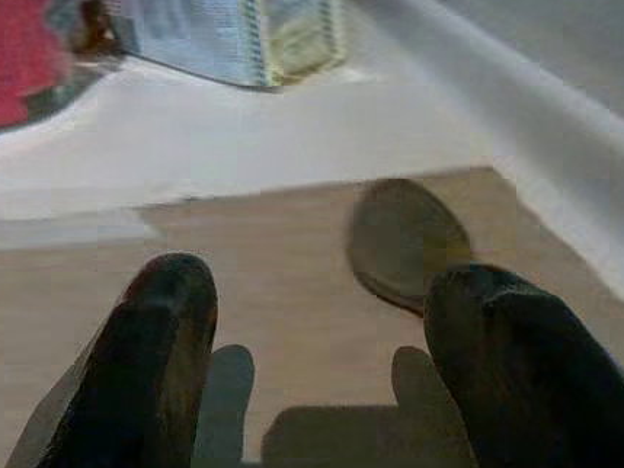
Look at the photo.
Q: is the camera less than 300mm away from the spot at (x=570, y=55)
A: yes
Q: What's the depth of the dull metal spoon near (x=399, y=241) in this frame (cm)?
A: Somewhere near 20.2cm.
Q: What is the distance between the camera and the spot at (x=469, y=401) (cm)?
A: Roughly 9.1cm.
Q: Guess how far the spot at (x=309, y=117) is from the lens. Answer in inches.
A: Around 11.8in.
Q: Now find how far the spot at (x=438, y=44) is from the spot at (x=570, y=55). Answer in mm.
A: The distance is about 105mm.
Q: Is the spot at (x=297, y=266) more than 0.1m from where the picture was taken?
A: yes
